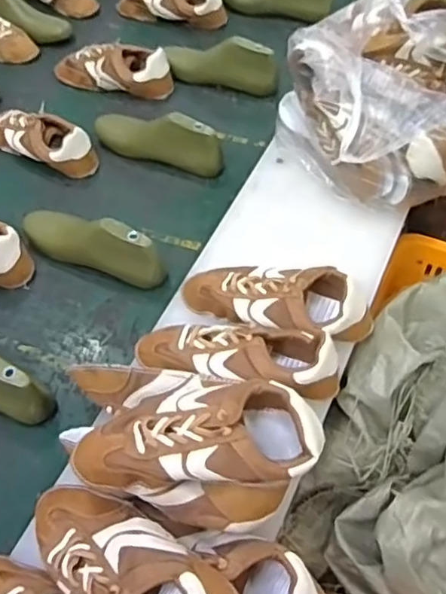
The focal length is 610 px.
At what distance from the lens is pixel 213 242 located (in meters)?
0.891

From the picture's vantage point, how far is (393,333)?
750 mm

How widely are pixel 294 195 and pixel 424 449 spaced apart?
41.4 centimetres

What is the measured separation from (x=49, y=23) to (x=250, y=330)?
3.136ft

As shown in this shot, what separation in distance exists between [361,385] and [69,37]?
1012 mm

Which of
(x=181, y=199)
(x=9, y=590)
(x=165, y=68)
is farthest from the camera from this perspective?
(x=165, y=68)

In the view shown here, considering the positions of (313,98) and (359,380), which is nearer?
(359,380)

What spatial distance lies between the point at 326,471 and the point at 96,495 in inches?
11.75

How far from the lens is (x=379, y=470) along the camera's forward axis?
0.739 meters

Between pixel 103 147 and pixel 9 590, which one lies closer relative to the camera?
pixel 9 590

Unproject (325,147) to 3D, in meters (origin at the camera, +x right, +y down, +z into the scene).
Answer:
(0.148, -0.214, 0.900)

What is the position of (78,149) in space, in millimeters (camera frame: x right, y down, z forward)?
(-243, -246, 1020)

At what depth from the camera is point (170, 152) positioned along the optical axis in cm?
103.3

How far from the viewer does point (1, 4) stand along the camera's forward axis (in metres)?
1.293

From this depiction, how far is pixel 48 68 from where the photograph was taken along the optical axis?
128.1 cm

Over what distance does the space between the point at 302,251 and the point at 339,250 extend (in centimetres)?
5.2

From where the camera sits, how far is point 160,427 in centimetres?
55.7

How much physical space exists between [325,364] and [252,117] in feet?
2.033

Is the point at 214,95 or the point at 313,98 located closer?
the point at 313,98

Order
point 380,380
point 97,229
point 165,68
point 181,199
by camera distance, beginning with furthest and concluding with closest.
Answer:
point 165,68 > point 181,199 > point 97,229 > point 380,380

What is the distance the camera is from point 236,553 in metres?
0.563

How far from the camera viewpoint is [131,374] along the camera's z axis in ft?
2.135

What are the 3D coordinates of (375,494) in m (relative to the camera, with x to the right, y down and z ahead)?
(0.188, 0.244, 0.743)
